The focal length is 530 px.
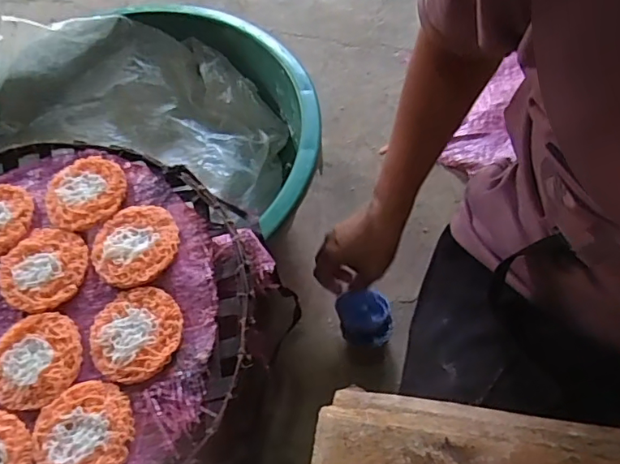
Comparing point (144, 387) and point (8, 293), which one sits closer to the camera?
point (144, 387)

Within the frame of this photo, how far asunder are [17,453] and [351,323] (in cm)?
35.2

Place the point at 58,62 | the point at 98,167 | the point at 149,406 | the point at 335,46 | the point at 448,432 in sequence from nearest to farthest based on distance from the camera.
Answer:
the point at 448,432 < the point at 149,406 < the point at 98,167 < the point at 58,62 < the point at 335,46

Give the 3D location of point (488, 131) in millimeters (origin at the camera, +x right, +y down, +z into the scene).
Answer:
(263, -148, 781)

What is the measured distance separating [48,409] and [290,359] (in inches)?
11.62

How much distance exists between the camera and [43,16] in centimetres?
103.1

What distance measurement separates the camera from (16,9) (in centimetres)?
102.9

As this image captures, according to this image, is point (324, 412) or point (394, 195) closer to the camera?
point (324, 412)

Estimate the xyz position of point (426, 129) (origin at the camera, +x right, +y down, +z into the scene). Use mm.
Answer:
(105, -92, 475)

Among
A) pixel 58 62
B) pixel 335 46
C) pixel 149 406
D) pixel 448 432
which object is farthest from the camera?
pixel 335 46

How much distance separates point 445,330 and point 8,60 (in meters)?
0.60

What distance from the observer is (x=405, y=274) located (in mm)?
702

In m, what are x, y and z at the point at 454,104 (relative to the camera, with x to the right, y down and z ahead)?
(0.129, -0.115, 0.474)

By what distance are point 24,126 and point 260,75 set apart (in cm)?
31.5

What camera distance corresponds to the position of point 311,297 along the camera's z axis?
698mm

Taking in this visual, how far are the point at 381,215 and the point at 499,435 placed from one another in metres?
0.27

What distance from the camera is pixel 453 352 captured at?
415 mm

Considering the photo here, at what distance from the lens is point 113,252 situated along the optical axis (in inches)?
18.92

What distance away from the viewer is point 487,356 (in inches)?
15.59

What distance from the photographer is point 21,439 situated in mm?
426

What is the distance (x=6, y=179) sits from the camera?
54.5cm

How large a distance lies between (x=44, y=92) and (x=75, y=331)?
0.38 meters

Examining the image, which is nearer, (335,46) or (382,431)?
(382,431)
